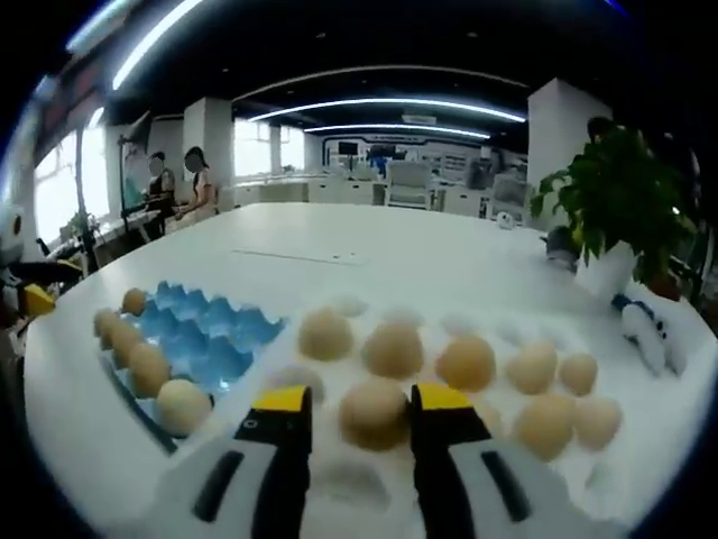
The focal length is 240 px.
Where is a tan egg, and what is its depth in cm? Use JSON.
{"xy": [325, 330], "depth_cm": 16.3}
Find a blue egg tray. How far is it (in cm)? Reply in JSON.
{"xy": [210, 341], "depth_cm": 16.6}
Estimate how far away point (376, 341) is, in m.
0.154
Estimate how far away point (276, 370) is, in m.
0.144
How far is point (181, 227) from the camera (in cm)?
169.1
